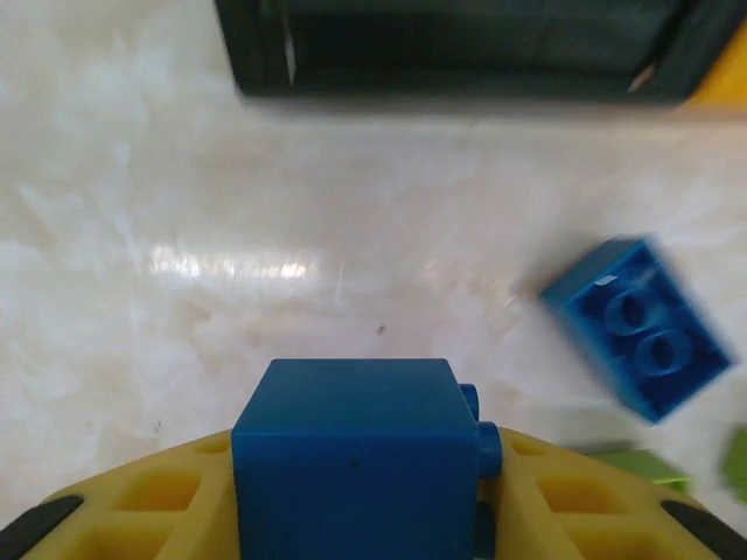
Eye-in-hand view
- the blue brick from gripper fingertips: 2.5 cm
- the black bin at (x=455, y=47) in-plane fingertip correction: 2.1 cm to the right and 7.5 cm up
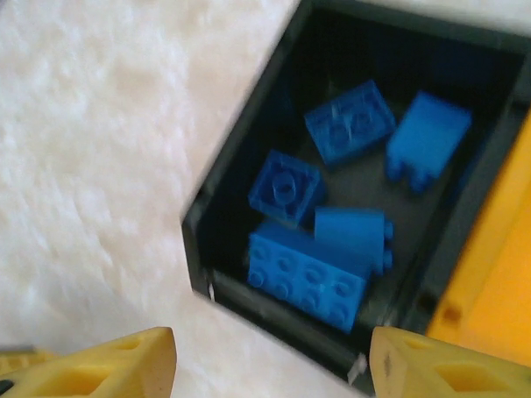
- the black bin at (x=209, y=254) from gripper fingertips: 10.5 cm
